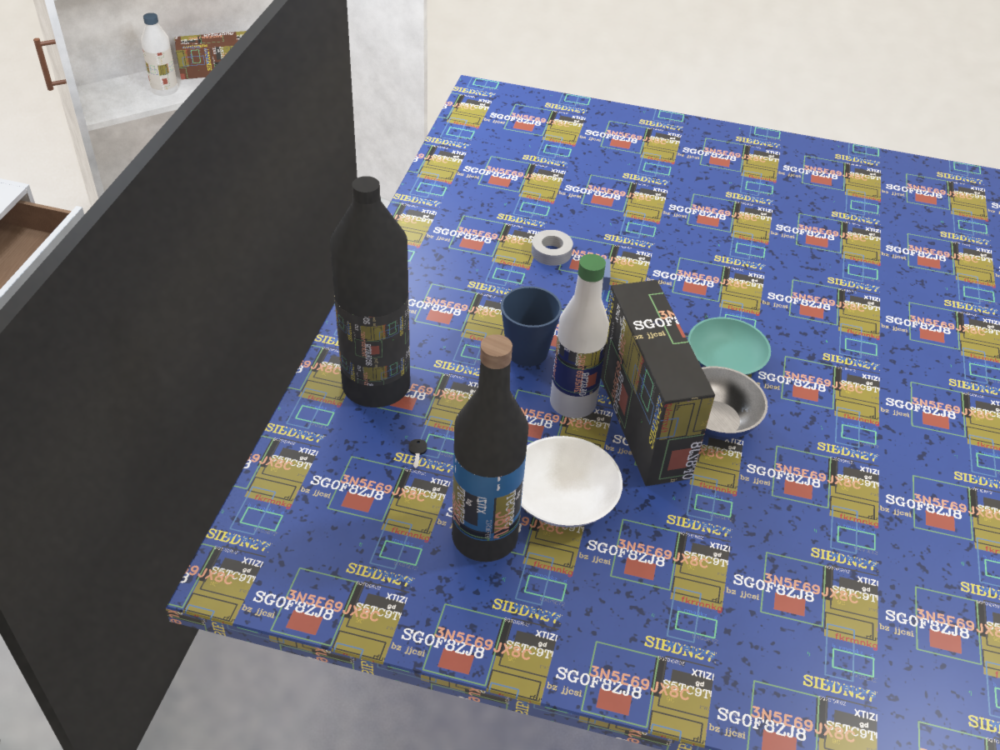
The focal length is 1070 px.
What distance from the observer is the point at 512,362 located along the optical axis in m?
1.424

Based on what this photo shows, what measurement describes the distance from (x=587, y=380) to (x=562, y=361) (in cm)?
4.1

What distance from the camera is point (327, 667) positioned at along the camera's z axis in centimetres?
180.3

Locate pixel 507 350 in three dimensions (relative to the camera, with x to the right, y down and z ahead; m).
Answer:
(0.007, -0.023, 1.009)

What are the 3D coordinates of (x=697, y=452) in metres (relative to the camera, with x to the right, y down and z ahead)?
(0.233, 0.091, 1.262)

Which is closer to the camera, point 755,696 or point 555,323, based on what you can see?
point 755,696

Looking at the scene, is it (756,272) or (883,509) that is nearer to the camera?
(883,509)

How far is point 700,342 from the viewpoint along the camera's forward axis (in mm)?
1457

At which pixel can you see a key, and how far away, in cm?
(417, 450), 130.6 cm

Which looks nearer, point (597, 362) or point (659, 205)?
point (597, 362)

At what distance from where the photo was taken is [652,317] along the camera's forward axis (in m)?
1.276

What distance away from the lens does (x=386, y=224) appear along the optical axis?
1.188m

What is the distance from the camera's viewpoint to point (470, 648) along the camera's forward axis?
1.125 metres

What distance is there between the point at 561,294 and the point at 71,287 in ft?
2.134

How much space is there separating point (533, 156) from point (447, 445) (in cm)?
64.2

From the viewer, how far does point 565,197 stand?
1687mm

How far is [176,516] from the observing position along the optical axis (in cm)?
164.9

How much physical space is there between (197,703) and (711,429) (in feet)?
3.247

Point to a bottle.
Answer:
[489, 460]
